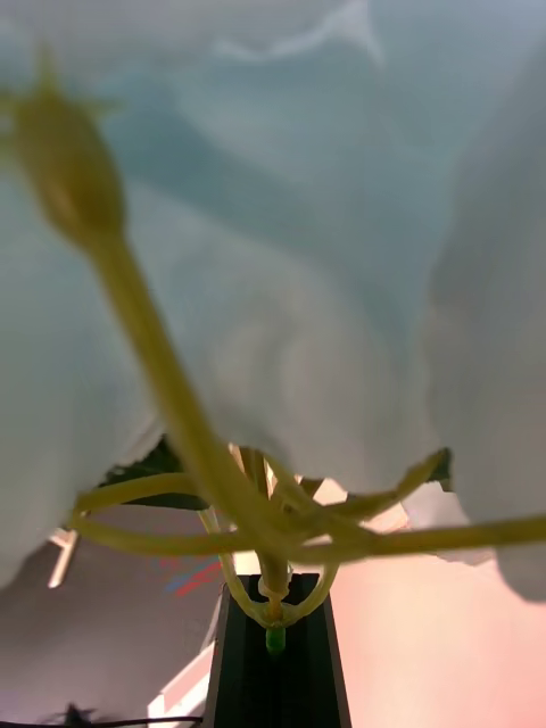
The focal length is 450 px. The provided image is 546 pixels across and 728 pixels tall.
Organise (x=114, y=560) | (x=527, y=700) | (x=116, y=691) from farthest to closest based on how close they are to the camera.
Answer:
(x=114, y=560) > (x=116, y=691) > (x=527, y=700)

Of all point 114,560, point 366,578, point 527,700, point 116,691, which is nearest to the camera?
point 527,700

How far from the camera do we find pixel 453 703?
13.45 inches

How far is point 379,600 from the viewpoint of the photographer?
43.8cm

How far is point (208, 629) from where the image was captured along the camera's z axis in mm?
1602

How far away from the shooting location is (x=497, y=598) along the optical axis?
0.371 m

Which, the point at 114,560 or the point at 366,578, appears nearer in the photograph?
the point at 366,578

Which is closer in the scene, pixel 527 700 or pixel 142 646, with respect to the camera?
pixel 527 700

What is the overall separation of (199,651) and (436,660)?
146.0 centimetres

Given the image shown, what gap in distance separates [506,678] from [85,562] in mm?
2678

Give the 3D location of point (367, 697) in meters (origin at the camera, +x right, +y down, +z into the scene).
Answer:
(0.087, 0.289, 0.383)

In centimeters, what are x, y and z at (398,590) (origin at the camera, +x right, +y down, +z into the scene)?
(12.8, 21.9, 43.1)

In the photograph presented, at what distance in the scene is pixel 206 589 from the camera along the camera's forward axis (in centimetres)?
175.4

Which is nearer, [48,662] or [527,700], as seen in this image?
[527,700]

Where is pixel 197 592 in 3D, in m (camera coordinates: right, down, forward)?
(-0.280, 0.909, 1.782)

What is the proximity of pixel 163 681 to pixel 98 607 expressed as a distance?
73.9cm

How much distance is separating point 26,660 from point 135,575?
763mm

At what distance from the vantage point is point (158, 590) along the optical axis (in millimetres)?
1937

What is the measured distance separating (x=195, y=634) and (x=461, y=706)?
60.59 inches

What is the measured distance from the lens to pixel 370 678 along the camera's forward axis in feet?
1.289

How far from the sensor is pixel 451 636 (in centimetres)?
37.5

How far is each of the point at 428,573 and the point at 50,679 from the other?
2292 mm

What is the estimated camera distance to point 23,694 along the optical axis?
2.052m
